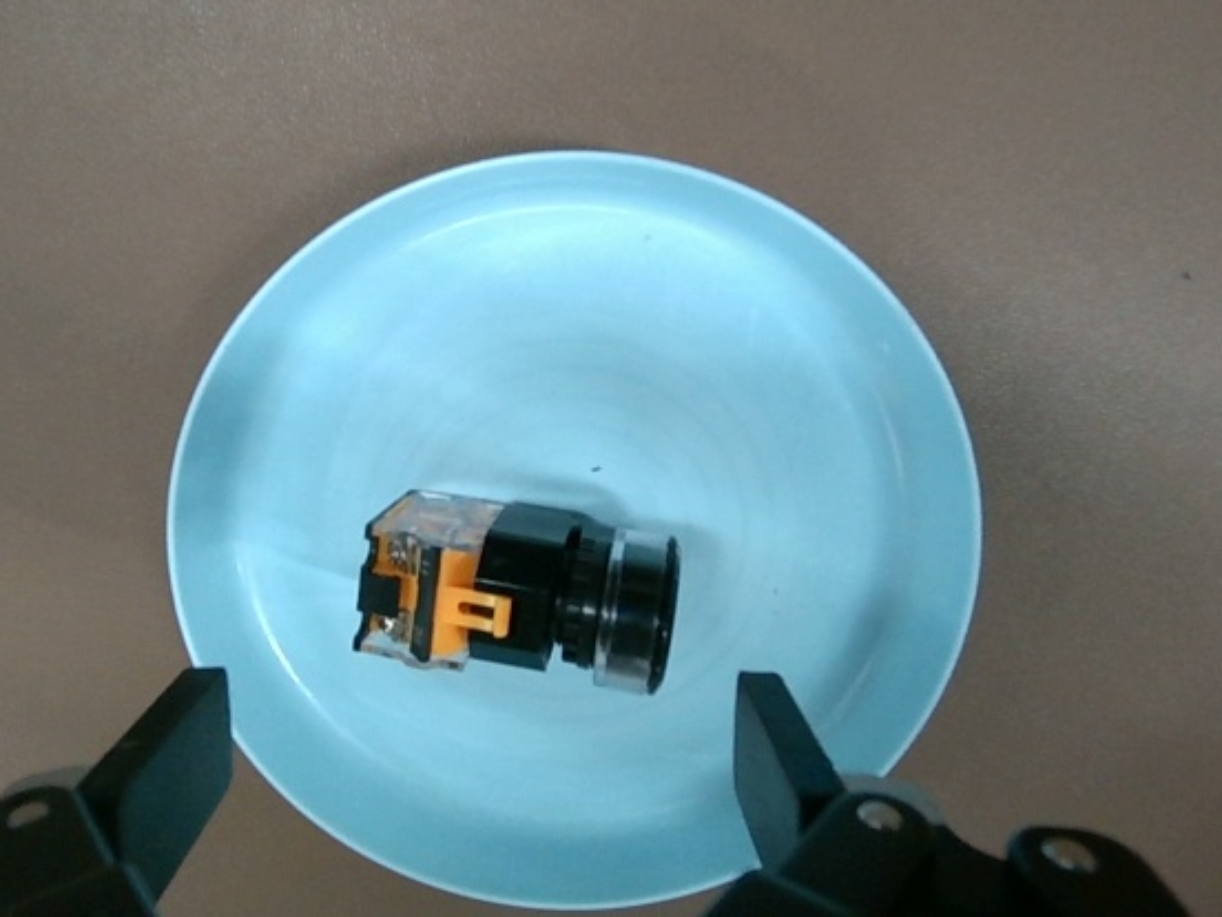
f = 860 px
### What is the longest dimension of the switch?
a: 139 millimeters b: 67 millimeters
b

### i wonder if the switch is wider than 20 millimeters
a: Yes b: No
a

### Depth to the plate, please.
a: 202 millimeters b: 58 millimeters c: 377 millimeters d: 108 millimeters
a

